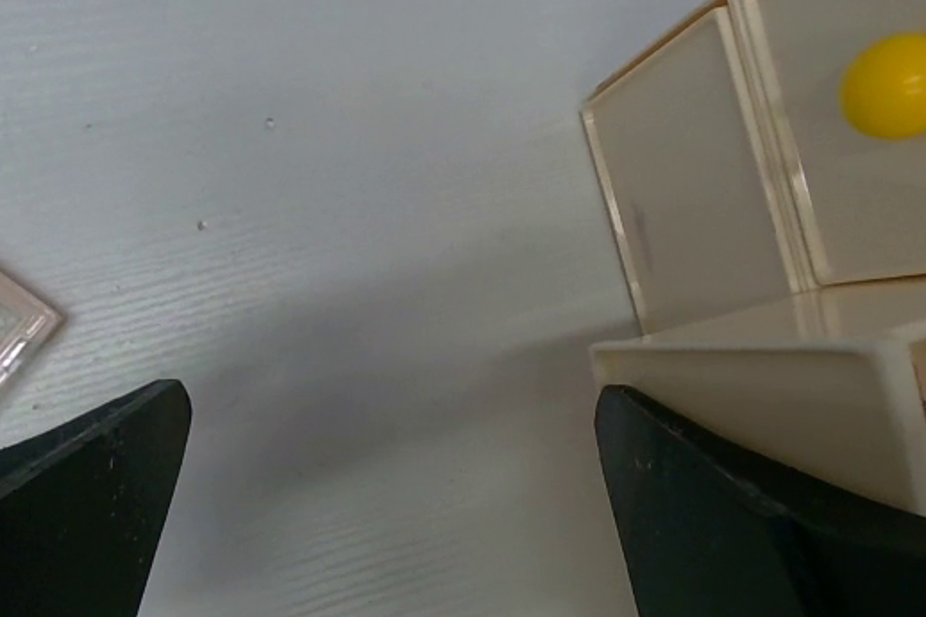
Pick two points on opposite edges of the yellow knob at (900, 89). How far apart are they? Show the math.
Actual size ≈ 1.9 cm
Edge pixels: (900, 34), (900, 138)
Apparent size = 138 - 34 = 104 px
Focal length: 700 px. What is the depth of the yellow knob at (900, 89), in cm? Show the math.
Depth = focal length · actual size / apparent size = 700 · 1.9 / 104 = 12.8 cm
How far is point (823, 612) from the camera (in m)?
0.07
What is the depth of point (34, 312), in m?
0.20
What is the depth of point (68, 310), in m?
0.20
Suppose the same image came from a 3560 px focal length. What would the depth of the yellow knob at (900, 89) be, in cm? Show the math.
Depth = focal length · actual size / apparent size = 3560 · 1.9 / 104 = 65.0 cm
